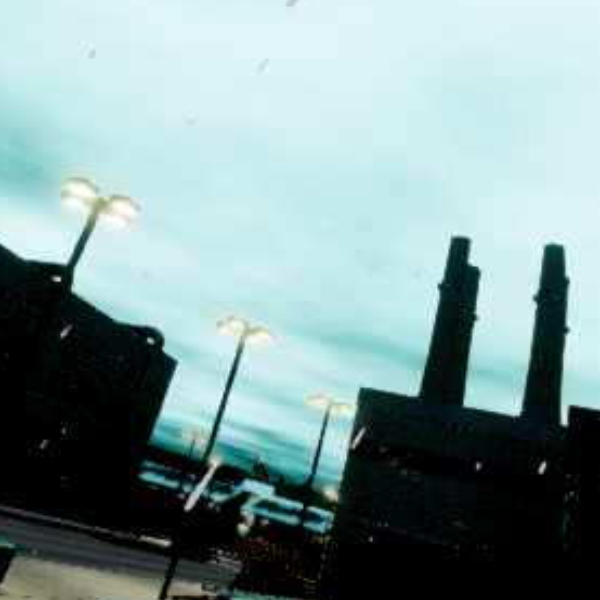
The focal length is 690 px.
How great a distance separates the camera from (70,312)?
180 ft

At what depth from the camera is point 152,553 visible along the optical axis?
55334mm

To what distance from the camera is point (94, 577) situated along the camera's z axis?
27.6 metres

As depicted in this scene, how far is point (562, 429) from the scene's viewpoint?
113 ft

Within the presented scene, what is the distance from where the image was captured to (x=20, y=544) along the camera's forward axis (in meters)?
33.5

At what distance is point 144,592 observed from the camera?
27788mm

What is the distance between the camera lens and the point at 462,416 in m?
36.1

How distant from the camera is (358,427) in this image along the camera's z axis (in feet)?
124

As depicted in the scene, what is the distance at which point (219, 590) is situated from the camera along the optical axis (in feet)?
62.6
